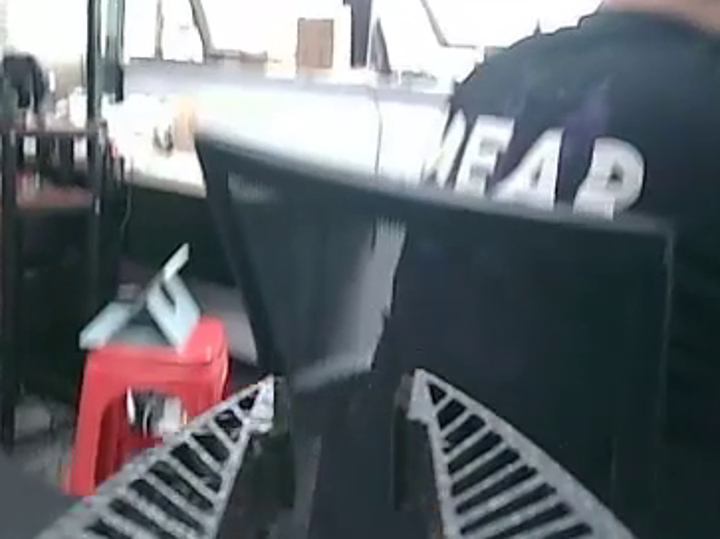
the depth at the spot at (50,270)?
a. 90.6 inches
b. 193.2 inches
a
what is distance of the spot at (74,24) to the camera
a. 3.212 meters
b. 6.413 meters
a
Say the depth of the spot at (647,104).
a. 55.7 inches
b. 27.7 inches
b
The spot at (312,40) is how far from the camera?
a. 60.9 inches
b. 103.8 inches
b
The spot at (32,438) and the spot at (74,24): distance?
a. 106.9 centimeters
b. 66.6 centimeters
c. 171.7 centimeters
c
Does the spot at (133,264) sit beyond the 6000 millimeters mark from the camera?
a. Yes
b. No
b
